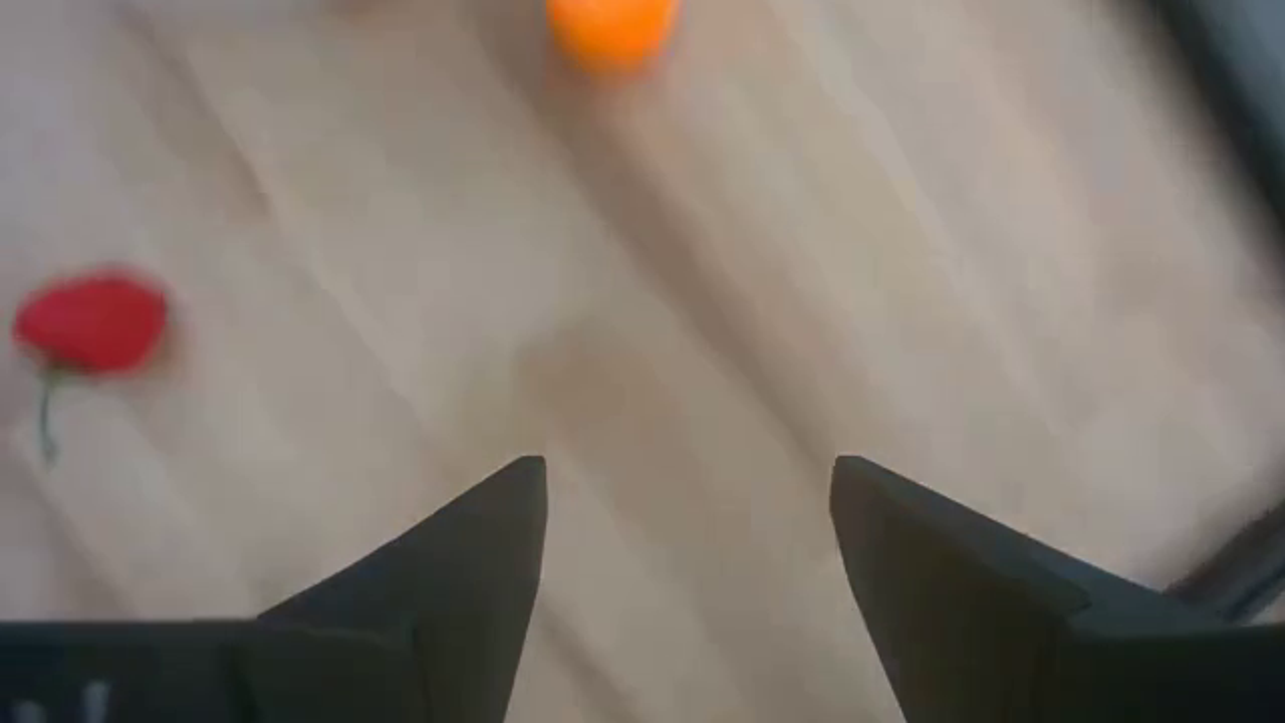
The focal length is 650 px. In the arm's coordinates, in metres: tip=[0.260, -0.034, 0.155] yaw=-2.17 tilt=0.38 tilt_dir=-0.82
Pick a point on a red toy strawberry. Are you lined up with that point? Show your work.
Red toy strawberry: at (91, 320)
Spot straight below the gripper: (625, 411)
Offset right in the image ~ -0.195 m
Offset up in the image ~ 0.035 m
Image right, in the arm's axes = (cos(yaw), sin(yaw)) = (cos(-2.17), sin(-2.17)) = (-0.564, -0.826)
Image up, in the arm's axes = (-sin(yaw), cos(yaw)) = (0.826, -0.564)
Move = offset right * image right + offset up * image up = -0.195 * (-0.564, -0.826) + 0.035 * (0.826, -0.564) = (0.139, 0.141) m
Target = tip + move = (0.260, -0.034) + (0.139, 0.141) = (0.399, 0.107) m
Distance to move = sqrt(0.139**2 + 0.141**2) = 0.198 m
Lined up (within 0.02 m)? 0.198 >= 0.02, so no
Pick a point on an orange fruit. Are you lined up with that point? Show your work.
Orange fruit: at (609, 31)
Spot straight below the gripper: (625, 411)
Offset right in the image ~ -0.010 m
Offset up in the image ~ 0.149 m
Image right, in the arm's axes = (cos(yaw), sin(yaw)) = (cos(-2.17), sin(-2.17)) = (-0.564, -0.826)
Image up, in the arm's axes = (-sin(yaw), cos(yaw)) = (0.826, -0.564)
Move = offset right * image right + offset up * image up = -0.010 * (-0.564, -0.826) + 0.149 * (0.826, -0.564) = (0.129, -0.076) m
Target = tip + move = (0.260, -0.034) + (0.129, -0.076) = (0.389, -0.110) m
Distance to move = sqrt(0.129**2 + (-0.076)**2) = 0.150 m
Lined up (within 0.02 m)? 0.150 >= 0.02, so no
